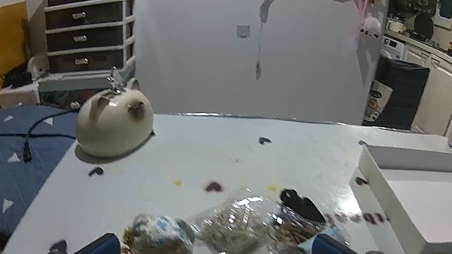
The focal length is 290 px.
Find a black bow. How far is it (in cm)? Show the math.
Location: (302, 208)
Edges: (280, 192), (326, 221)
Apparent size = √((326 − 280)² + (221 − 192)²) = 54 px
Actual size ≈ 8.2 cm
Distance = focal length × actual size ÷ apparent size = 290 × 8.2 ÷ 54 = 44.0 cm
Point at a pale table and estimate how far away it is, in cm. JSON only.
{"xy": [217, 149], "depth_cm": 58.9}
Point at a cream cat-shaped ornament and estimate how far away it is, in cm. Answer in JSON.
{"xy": [115, 128], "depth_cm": 51.7}
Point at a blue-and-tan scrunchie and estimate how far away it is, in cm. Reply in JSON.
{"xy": [158, 237], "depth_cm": 31.4}
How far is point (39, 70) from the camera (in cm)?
103.2
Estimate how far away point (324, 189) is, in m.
0.500
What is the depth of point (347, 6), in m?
1.049
